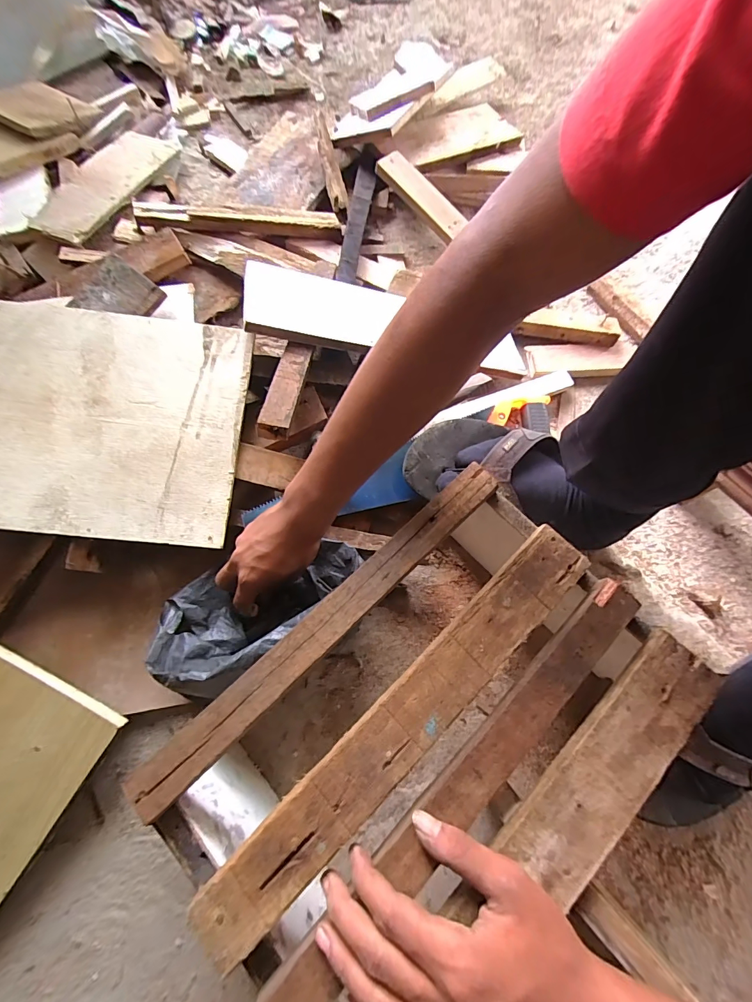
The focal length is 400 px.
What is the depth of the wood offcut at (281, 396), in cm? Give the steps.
Opposite edges: (299, 344), (268, 438)
True size ≈ 11.3 cm
Size in the image = √((299 − 268)² + (438 − 344)²) = 99 px
Distance = focal length × true size ÷ size in the image = 400 × 11.3 ÷ 99 = 45.7 cm
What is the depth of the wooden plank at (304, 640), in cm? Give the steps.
Opposite edges: (133, 809), (482, 469)
True size ≈ 38.4 cm
Size in the image = √((482 − 133)² + (809 − 469)²) = 487 px
Distance = focal length × true size ÷ size in the image = 400 × 38.4 ÷ 487 = 31.5 cm
